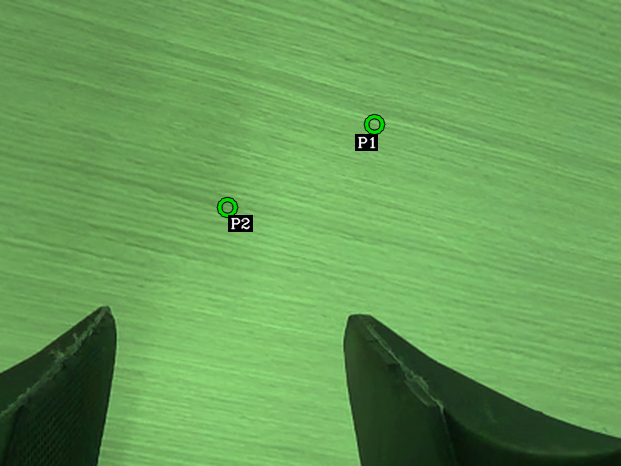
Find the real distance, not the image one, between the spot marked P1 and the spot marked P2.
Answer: 8.6 centimeters
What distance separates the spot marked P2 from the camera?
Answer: 30.4 centimeters
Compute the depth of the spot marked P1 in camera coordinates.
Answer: 31.3 centimeters
